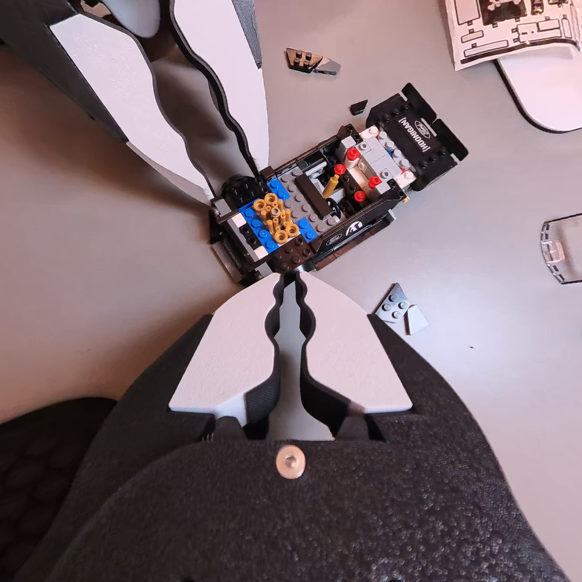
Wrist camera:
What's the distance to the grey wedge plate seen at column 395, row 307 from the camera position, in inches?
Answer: about 6.6 inches
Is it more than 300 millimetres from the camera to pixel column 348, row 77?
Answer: no
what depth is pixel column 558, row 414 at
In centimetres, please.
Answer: about 16.0 centimetres
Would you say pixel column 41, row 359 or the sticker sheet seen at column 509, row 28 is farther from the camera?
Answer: the sticker sheet seen at column 509, row 28
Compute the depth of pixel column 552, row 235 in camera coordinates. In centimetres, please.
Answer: about 18.0 centimetres
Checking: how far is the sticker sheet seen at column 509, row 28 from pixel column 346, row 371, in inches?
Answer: about 12.3 inches
